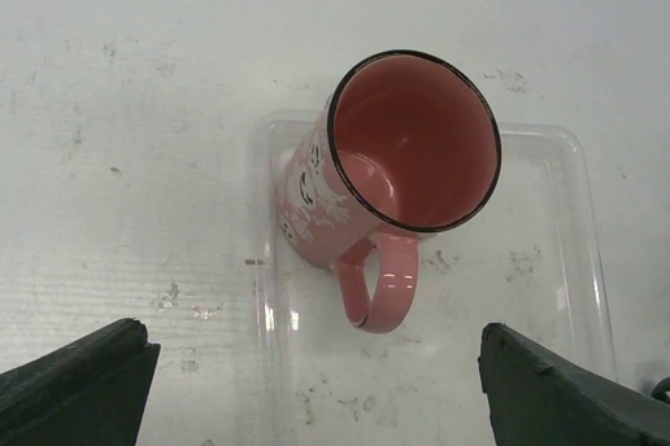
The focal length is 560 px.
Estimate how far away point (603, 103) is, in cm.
45.3
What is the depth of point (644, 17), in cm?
48.5
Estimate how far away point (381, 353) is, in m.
0.358
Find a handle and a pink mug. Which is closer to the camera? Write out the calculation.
Handle: pixel (374, 314), depth ≈ 25.4 cm
Pink mug: pixel (390, 175), depth ≈ 36.4 cm
Compare the depths: 25.4 < 36.4
Closer to the camera: handle
